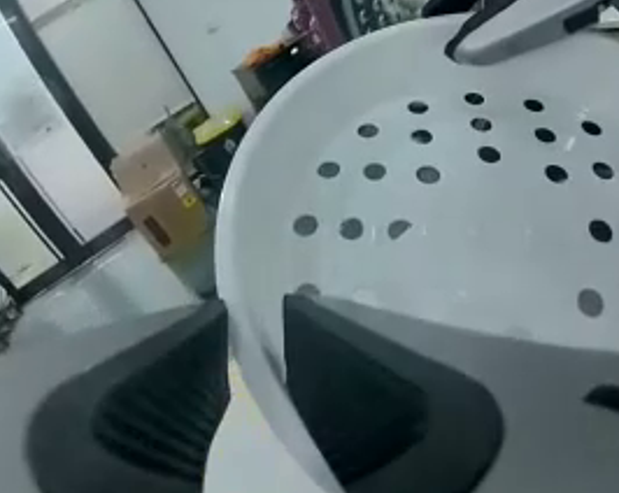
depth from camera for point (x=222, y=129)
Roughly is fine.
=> 8 ft
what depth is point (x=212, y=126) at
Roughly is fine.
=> 8 ft
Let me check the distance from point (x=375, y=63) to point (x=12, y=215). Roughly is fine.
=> 11 ft
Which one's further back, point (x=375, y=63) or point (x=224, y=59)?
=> point (x=224, y=59)
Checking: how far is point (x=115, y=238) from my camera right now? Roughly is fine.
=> 10 ft
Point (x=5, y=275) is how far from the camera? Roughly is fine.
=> 8 ft
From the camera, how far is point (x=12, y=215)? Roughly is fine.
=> 8 ft
